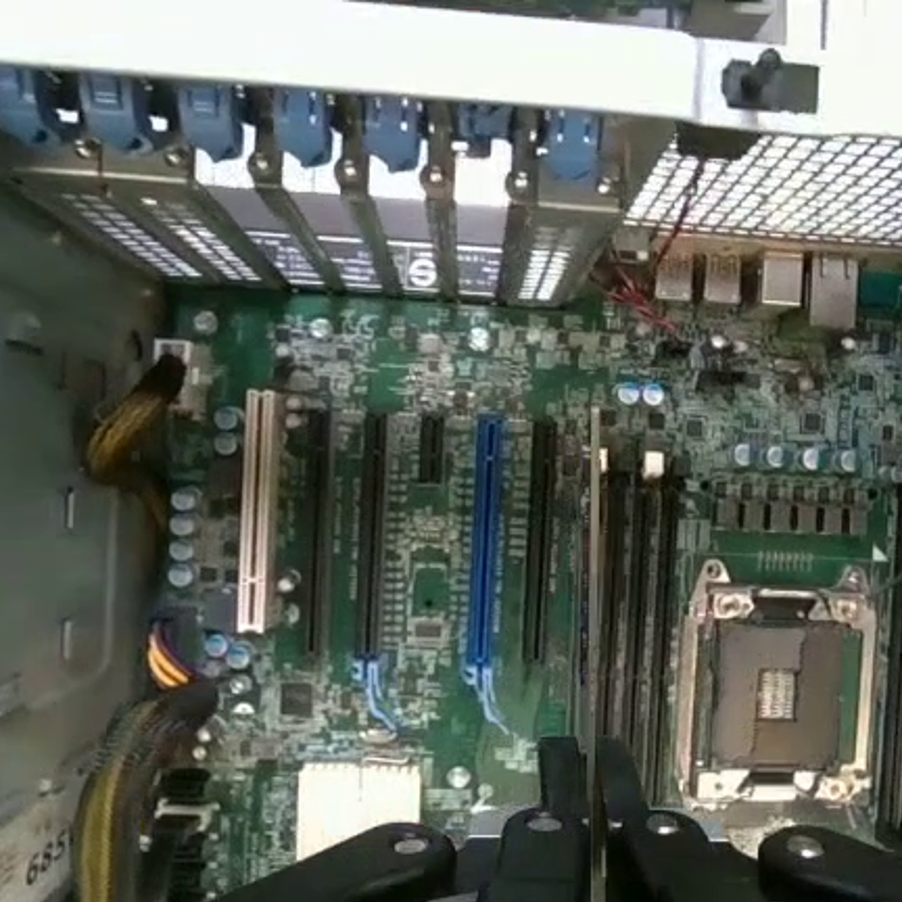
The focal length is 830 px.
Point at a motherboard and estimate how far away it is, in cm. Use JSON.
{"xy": [475, 531], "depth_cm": 29.9}
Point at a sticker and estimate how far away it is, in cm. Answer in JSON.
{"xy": [15, 867], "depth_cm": 22.3}
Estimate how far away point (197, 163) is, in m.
0.192
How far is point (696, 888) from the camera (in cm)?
8.9
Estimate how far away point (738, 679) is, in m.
0.314
